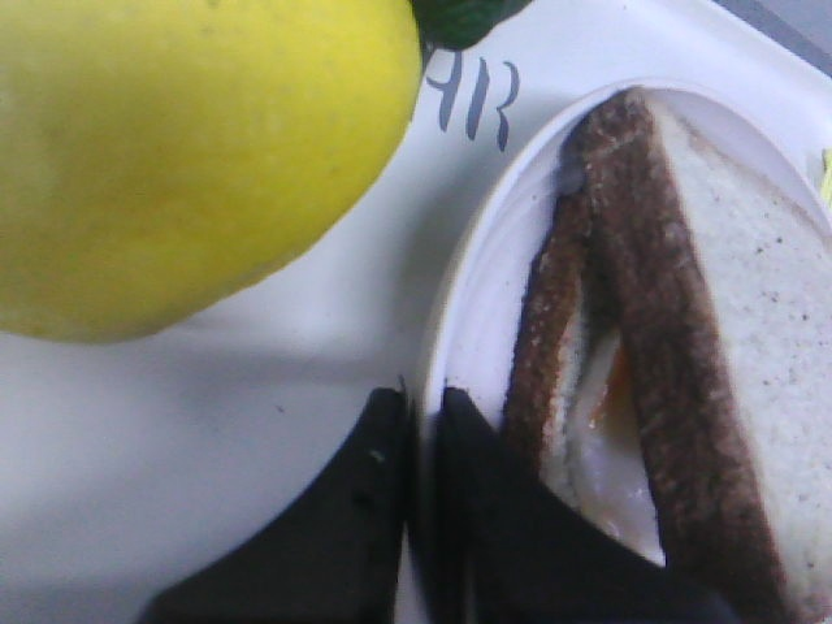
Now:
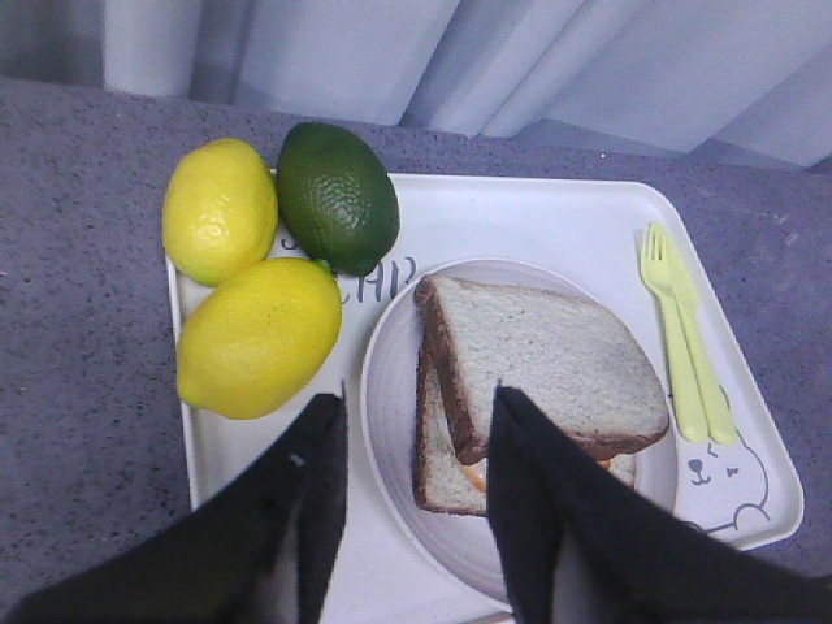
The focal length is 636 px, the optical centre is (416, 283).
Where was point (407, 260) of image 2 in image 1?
[506, 67]
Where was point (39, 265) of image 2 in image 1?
out of view
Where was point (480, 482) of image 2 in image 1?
hidden
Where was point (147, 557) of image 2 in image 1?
on the gripper
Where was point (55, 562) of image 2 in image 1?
out of view
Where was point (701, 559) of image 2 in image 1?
on the gripper
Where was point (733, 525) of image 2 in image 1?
out of view
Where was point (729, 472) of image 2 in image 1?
out of view
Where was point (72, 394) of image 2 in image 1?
out of view
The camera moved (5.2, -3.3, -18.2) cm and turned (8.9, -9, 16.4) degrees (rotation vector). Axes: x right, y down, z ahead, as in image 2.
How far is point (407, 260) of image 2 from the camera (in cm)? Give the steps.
In image 1: (506, 67)
Lens distortion: small
Without the rotation = (506, 67) rotated by (-8.9, 9, -16.4) degrees = (553, 137)
Parallax in x = 553 - 407 = 146 px
Pixels from centre = 553 - 416 = 137 px
Depth = (focal length · move right - pixels from centre · move ahead) / parallax = (636 · 5.2 - 137 · (-18.2)) / 146 = (3307.2 - (-2493.4)) / 146 = 5800.6 / 146 = 39.7 cm
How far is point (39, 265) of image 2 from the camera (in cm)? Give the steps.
In image 1: out of view, so can't triangulate
Estimated depth ≈ 30.3 cm
